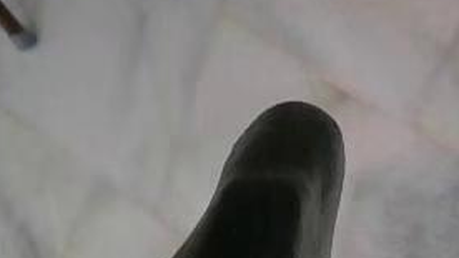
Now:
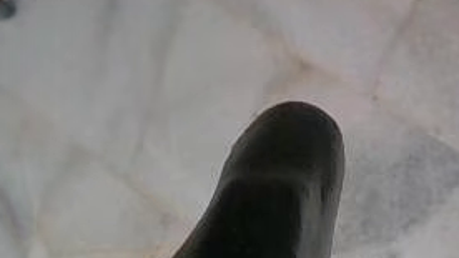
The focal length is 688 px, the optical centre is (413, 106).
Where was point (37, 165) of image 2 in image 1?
[61, 199]
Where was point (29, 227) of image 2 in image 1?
out of view
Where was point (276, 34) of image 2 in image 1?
[313, 62]
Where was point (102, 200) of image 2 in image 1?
[130, 235]
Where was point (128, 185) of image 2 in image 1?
[158, 219]
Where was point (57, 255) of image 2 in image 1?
out of view
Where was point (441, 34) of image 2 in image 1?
out of view
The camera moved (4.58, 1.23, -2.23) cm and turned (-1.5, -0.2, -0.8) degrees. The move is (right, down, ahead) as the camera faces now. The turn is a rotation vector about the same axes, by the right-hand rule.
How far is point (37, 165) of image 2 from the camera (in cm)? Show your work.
Same point in image 1: (61, 199)
Lens distortion: small
Without the rotation = (61, 199) rotated by (1.5, 0.2, 0.8) degrees = (64, 176)
Parallax in x = 64 - 37 = 27 px
Pixels from centre = 64 - 413 = -349 px
Depth = (focal length * move right - pixels from centre * move ahead) / parallax = (688 * 4.58 - (-349) * (-2.23)) / 27 = (3151.04 - 778.27) / 27 = 2372.77 / 27 = 87.9 cm
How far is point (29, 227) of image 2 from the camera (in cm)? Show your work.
Same point in image 1: out of view, so can't triangulate
Depth by eye: about 88.8 cm
